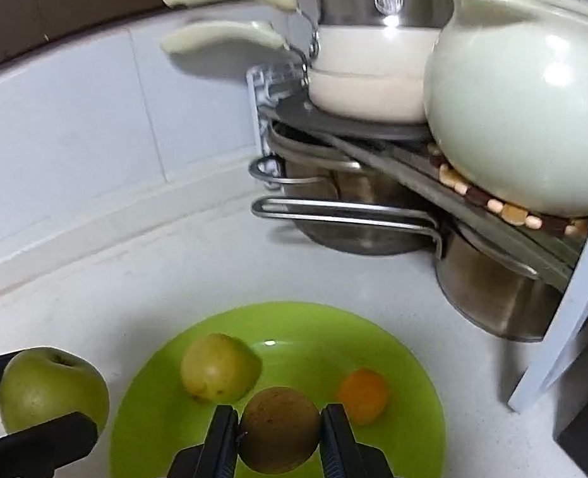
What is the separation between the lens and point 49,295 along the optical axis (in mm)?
380

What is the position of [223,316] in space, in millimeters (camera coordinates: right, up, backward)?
(-56, -61, -305)

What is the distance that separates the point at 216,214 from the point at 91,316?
20.1cm

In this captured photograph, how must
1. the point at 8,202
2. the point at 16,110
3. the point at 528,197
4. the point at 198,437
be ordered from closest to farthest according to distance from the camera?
1. the point at 528,197
2. the point at 198,437
3. the point at 16,110
4. the point at 8,202

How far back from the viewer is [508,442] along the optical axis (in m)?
0.21

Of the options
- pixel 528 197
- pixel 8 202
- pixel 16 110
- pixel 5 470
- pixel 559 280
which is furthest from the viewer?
pixel 8 202

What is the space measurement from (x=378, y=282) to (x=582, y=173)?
0.22 meters

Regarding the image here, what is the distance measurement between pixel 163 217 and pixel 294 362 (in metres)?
0.28

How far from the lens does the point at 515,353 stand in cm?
27.2

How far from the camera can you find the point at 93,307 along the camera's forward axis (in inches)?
14.05

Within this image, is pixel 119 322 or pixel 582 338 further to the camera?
pixel 119 322

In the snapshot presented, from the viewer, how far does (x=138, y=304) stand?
1.167 feet

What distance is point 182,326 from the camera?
0.33m

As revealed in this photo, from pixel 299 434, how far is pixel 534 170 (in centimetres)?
17.4

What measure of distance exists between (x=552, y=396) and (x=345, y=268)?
8.82 inches

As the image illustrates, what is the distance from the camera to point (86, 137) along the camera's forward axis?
15.30 inches

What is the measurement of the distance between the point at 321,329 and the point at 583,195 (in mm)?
208

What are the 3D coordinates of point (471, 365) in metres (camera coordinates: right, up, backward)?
(0.139, -0.093, -0.268)

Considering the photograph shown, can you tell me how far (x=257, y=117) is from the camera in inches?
17.39

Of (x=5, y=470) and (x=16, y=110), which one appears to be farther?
(x=16, y=110)

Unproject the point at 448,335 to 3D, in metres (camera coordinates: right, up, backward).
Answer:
(0.128, -0.075, -0.295)

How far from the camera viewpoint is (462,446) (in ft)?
0.70

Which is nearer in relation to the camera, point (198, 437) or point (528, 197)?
point (528, 197)
